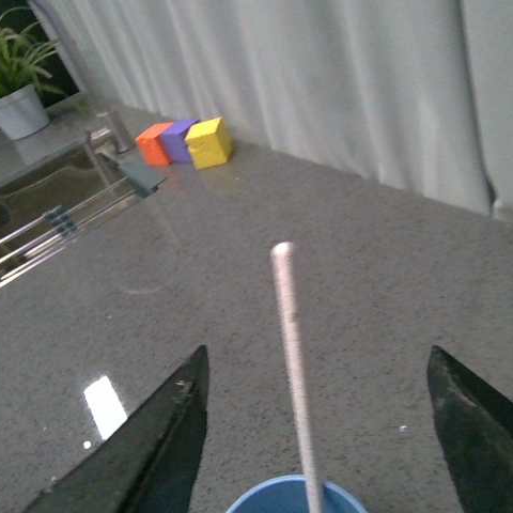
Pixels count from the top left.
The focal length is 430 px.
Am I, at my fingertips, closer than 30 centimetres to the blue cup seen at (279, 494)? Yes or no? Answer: yes
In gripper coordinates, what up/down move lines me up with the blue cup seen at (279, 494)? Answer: 11.9 centimetres down
